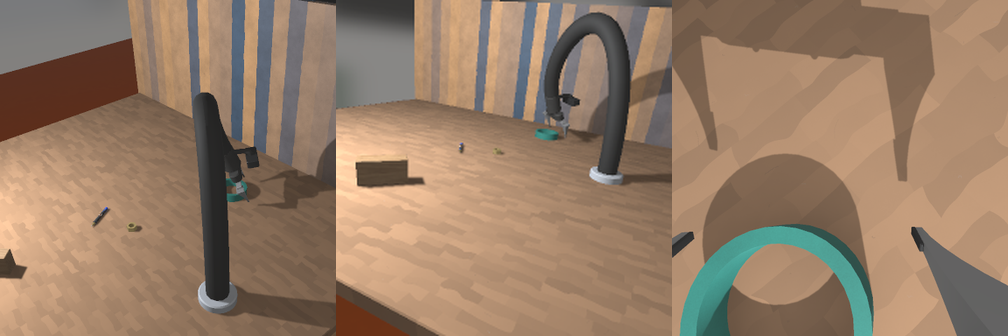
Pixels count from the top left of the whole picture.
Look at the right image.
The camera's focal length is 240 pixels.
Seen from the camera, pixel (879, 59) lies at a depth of 0.158 m.
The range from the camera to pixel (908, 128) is 0.147 m.
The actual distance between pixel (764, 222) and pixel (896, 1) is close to 0.169 m.
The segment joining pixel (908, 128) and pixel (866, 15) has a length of 0.086 m.
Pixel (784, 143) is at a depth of 0.158 m.
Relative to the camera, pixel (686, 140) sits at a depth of 0.169 m.
